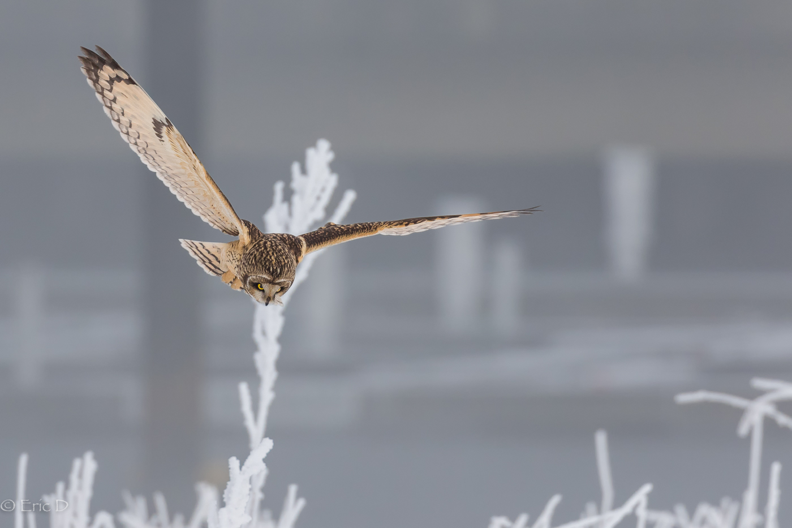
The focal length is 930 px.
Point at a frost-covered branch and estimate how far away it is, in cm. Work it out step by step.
Pixel: (271, 317)
Edges: (249, 523), (322, 140)
Size in the image = sqrt((322 - 249)**2 + (523 - 140)**2) = 390 px
Actual size ~ 75.0 cm
Distance from the camera = focal length * actual size / size in the image = 930 * 75.0 / 390 = 178.8 cm
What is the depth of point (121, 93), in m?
1.19
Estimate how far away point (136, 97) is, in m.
1.18
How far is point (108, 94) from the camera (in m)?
1.18
